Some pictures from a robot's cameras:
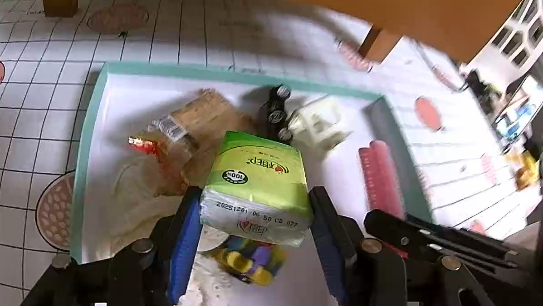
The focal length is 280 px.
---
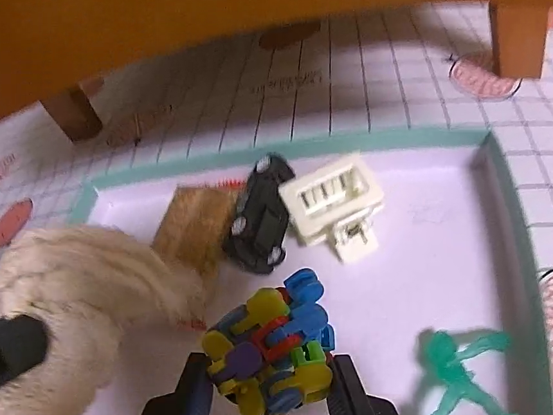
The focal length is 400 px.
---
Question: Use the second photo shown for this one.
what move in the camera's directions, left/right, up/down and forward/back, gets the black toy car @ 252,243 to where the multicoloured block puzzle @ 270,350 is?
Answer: 0.3 inches right, then 1.3 inches down, then 3.9 inches back

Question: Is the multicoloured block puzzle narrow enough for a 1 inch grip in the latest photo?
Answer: No

